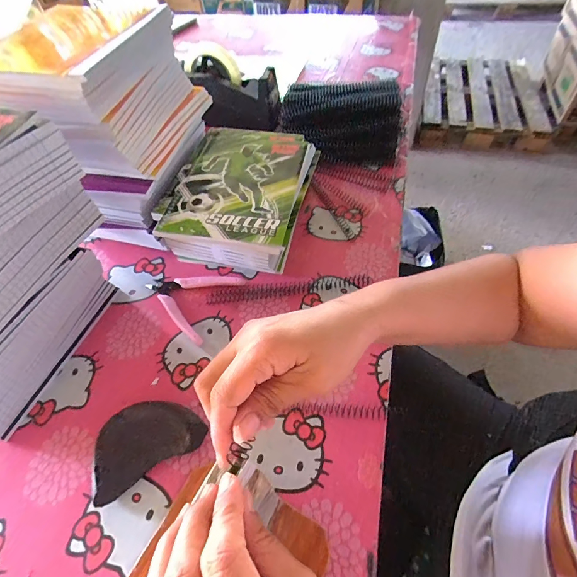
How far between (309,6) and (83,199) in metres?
1.678

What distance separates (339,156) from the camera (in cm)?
58.4

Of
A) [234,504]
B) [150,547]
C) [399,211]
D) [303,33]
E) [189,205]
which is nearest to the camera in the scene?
[234,504]

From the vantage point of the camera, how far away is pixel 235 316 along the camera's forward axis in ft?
1.400

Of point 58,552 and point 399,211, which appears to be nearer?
point 58,552

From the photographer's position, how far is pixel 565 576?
0.702 feet

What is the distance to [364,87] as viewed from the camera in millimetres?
619

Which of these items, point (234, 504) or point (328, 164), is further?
point (328, 164)

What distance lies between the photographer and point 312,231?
51.7 centimetres

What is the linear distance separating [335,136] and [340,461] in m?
0.486

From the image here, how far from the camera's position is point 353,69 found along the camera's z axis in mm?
825

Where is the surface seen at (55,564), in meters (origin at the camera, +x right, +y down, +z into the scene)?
(-0.194, 0.230, 0.292)

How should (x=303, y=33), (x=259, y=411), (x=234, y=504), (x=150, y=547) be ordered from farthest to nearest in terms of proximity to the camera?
(x=303, y=33)
(x=150, y=547)
(x=259, y=411)
(x=234, y=504)

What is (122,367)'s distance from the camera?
15.52 inches

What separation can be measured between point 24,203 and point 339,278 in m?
0.339

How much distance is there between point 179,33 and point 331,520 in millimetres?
1399

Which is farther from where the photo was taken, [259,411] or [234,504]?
[259,411]

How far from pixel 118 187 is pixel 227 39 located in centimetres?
89.5

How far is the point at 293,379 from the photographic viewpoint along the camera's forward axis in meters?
0.204

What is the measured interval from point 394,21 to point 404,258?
700mm

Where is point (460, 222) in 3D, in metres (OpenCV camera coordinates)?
(0.821, -0.314, 1.669)

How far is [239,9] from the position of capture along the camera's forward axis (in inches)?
81.23

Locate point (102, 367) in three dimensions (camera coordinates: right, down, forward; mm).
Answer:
(-210, 89, 396)
